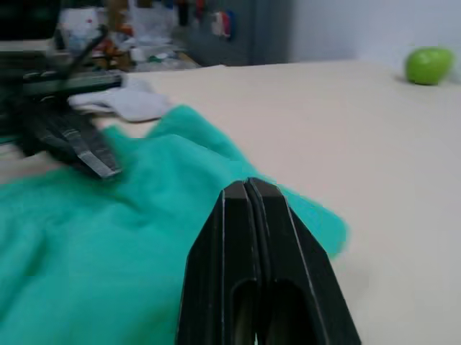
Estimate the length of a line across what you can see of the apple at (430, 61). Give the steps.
Physical size ≈ 6.5 cm
Opposite edges: (430, 47), (430, 84)
Size in pixels = 84 - 47 = 37 px
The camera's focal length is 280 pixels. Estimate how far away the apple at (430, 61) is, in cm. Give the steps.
Depth = focal length * physical size / size in pixels = 280 * 6.5 / 37 = 49.2 cm
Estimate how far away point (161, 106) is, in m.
0.392
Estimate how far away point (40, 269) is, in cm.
14.3
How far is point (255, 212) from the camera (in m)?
0.072
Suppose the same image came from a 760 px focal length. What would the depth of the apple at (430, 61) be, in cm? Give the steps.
Depth = focal length * physical size / size in pixels = 760 * 6.5 / 37 = 133.5 cm
